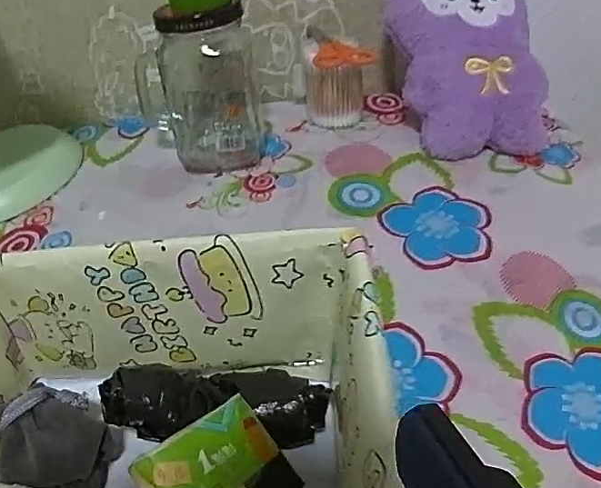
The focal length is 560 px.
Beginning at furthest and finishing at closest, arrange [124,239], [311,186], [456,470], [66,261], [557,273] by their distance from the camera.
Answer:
[311,186] > [124,239] > [557,273] > [66,261] > [456,470]

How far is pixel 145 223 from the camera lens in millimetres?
425

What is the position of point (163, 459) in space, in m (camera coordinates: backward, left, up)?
(-0.197, 0.050, -0.082)

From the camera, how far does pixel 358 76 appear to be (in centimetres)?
50.1

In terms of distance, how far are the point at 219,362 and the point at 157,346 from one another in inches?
1.25

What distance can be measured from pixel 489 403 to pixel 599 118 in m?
0.50

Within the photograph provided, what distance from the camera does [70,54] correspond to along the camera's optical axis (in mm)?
537

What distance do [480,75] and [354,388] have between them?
330 mm

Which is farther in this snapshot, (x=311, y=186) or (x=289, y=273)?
(x=311, y=186)

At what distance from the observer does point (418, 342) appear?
31.6 cm

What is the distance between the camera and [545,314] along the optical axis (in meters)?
0.33

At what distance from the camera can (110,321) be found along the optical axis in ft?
0.84

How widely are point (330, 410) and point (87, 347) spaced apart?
12.7 centimetres

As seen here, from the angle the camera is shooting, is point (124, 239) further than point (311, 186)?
No

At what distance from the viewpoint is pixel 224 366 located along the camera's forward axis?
274mm

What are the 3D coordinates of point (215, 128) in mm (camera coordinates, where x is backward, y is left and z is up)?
(-442, 66, 93)

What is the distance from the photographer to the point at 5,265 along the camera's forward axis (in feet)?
0.77

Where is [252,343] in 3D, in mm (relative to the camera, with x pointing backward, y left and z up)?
(-266, 23, -48)

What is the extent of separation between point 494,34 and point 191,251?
0.34 meters

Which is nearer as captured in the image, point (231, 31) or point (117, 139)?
point (231, 31)

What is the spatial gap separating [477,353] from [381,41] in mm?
369

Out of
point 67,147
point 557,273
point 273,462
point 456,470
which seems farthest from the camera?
point 67,147

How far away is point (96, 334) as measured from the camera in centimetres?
26.0
